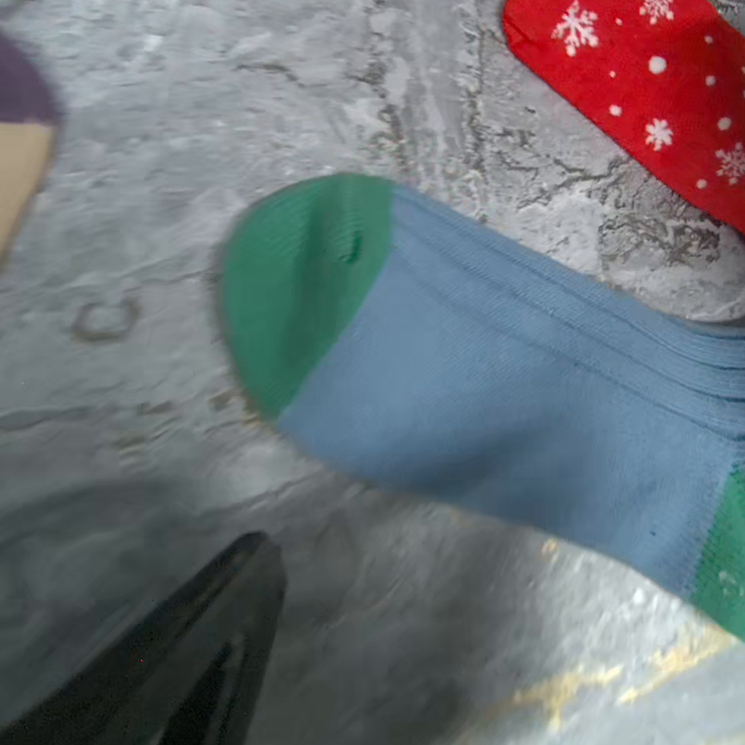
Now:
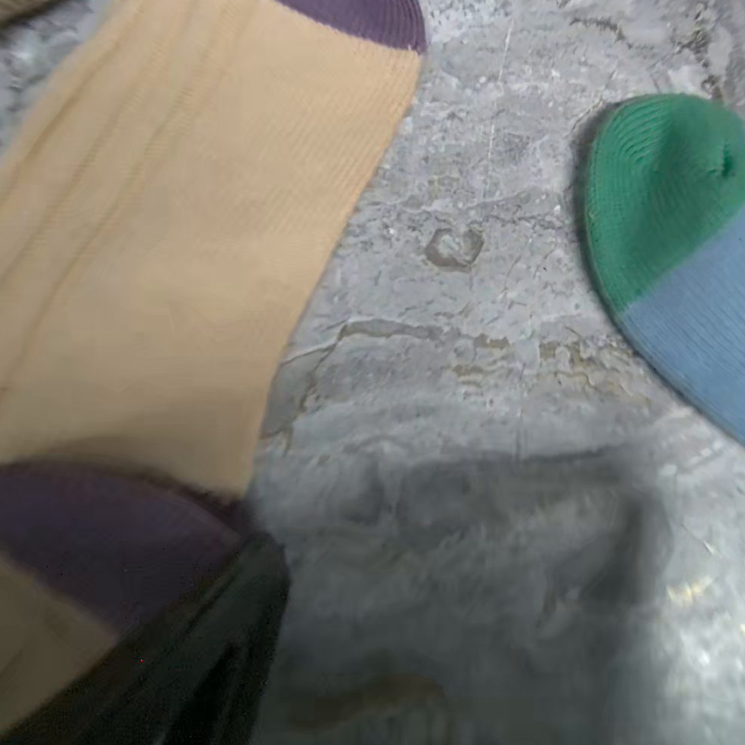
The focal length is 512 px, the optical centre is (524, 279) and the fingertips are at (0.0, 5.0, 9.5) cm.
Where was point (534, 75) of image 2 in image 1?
[195, 128]
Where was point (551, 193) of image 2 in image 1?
[219, 246]
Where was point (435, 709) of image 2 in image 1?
out of view
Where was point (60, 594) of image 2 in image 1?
out of view
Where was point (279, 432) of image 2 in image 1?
out of view
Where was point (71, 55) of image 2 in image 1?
out of view
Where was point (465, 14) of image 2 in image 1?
[110, 74]
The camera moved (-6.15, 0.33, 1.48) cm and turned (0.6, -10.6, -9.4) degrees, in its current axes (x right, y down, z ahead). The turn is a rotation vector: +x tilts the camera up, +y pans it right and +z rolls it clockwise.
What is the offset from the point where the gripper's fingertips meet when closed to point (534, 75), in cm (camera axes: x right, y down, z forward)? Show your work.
Match in image 1: (195, 128)
Lens distortion: small
Without the rotation = (195, 128) rotated by (-0.6, 10.6, 9.4) degrees = (341, 107)
Disparity in x = 341 - 534 = -193 px
Pixels from centre = 341 - 524 = -183 px
Depth = (focal length * move right - pixels from centre * move ahead) / disparity = (512 * (-6.15) - (-183) * 1.48) / (-193) = (-3148.8 - (-270.84)) / (-193) = -2877.96 / (-193) = 14.9 cm
Right of the camera: about 0.3 cm
Down from the camera: about -5.6 cm
From the fingertips = (right, down, depth) - fingertips = (0.3, -5.6, 14.9) - (0.0, 5.0, 9.5) = (0.3, -10.6, 5.4) cm
Would the fingertips close on that exact spot? no
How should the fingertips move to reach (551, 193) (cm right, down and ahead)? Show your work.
Match in image 1: (219, 246)
Lens distortion: small
Without the rotation = (219, 246) rotated by (-0.6, 10.6, 9.4) degrees = (344, 216)
Disparity in x = 344 - 551 = -207 px
Pixels from centre = 344 - 524 = -180 px
Depth = (focal length * move right - pixels from centre * move ahead) / disparity = (512 * (-6.15) - (-180) * 1.48) / (-207) = (-3148.8 - (-266.4)) / (-207) = -2882.4 / (-207) = 13.9 cm
Right of the camera = (x - centre x) * depth / focal length = (551 - 524) * 13.9 / 512 = 0.7 cm
Down from the camera = (y - centre y) * depth / focal length = (193 - 279) * 13.9 / 512 = -2.3 cm
From the fingertips = (right, down, depth) - fingertips = (0.7, -2.3, 13.9) - (0.0, 5.0, 9.5) = (0.7, -7.3, 4.4) cm
Would the fingertips close on that exact spot? no
